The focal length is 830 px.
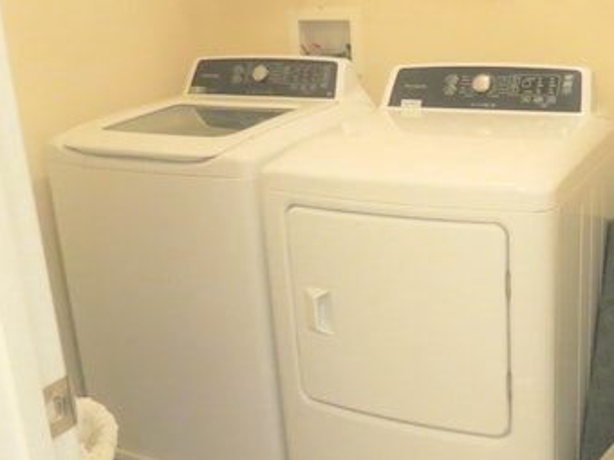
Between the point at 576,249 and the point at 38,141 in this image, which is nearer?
the point at 576,249

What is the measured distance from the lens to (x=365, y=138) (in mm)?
1941

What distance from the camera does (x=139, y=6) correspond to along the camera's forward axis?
8.50ft

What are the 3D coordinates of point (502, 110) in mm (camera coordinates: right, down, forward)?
(488, -298, 2032)

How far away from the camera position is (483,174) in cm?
161

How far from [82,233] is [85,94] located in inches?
17.8

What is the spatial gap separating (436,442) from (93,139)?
3.70 feet

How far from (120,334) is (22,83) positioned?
0.71m

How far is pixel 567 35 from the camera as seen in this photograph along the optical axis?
6.96 feet

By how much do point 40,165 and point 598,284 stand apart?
59.2 inches

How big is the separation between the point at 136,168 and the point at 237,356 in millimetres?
516

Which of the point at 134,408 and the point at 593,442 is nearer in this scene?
the point at 593,442

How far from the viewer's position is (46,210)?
2.36m

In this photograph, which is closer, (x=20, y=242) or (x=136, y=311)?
(x=20, y=242)

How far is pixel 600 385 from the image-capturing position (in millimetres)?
1997

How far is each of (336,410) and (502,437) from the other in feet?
1.30

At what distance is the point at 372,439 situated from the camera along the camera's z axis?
190 centimetres

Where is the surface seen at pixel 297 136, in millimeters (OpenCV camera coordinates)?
(-22, -229, 2041)

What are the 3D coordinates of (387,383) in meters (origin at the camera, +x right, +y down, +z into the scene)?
(0.18, 0.34, 1.82)

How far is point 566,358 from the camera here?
1.77m

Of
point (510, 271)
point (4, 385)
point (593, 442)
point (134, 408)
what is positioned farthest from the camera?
point (134, 408)

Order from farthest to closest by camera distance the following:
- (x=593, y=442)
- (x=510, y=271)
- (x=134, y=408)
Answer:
1. (x=134, y=408)
2. (x=593, y=442)
3. (x=510, y=271)

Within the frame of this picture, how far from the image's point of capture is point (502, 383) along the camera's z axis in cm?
168
